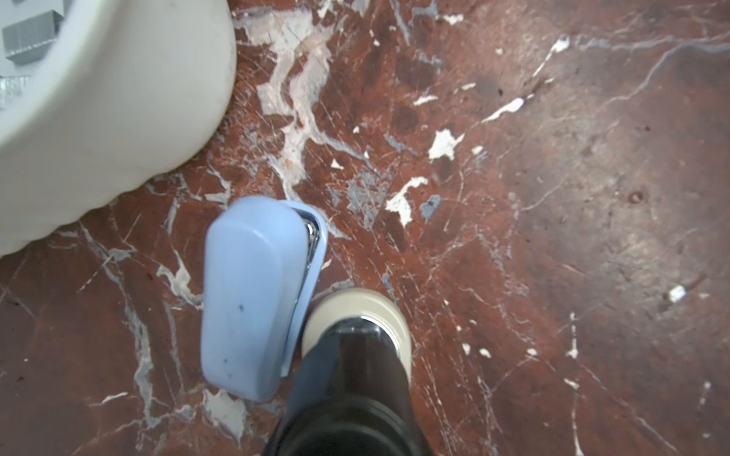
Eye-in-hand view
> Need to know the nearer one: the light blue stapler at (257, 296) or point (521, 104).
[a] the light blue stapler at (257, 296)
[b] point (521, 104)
a
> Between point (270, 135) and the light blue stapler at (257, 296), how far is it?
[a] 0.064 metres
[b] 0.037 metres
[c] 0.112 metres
a
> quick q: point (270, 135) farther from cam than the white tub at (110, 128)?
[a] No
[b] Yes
b
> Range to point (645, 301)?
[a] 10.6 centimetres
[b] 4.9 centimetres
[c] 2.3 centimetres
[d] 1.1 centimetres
a
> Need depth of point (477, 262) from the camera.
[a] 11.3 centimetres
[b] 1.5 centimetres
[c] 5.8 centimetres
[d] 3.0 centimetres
a
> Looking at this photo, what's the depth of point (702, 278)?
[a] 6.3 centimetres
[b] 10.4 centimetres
b
